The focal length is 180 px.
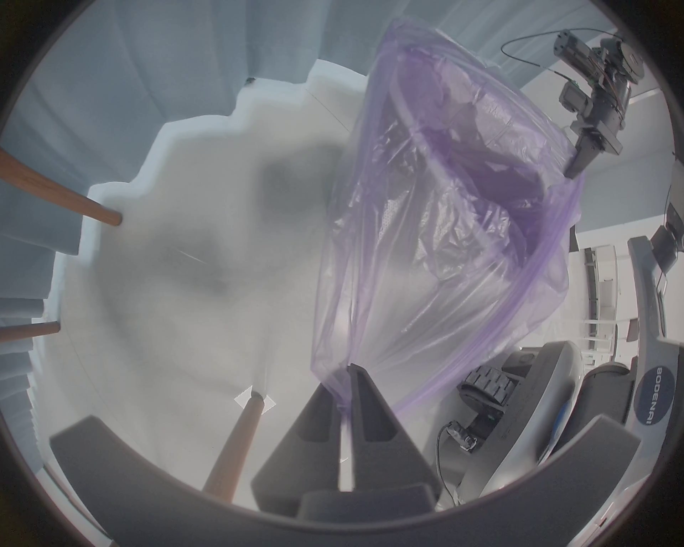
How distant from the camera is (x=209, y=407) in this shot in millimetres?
222

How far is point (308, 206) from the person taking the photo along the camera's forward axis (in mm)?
302

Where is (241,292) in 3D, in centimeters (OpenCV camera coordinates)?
(-15.6, 2.9, 26.1)

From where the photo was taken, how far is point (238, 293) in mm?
260

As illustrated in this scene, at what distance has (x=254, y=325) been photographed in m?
0.262

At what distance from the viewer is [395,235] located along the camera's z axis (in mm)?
277

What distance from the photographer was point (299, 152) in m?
0.305

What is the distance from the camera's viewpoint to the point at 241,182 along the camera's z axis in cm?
27.3

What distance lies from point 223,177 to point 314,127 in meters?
0.208

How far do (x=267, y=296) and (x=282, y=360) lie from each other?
104 mm

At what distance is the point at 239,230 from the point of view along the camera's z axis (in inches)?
10.54

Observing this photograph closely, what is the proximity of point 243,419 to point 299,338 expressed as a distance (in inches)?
5.60

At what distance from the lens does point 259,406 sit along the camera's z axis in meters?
0.223

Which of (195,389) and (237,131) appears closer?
(195,389)

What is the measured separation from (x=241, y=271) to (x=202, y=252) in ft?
0.243

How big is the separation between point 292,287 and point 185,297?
177mm

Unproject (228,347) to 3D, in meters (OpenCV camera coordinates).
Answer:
(-0.178, 0.115, 0.247)

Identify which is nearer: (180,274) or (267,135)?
(180,274)

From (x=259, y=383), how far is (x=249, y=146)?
41.8cm

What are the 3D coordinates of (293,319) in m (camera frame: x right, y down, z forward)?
(-0.077, 0.072, 0.279)
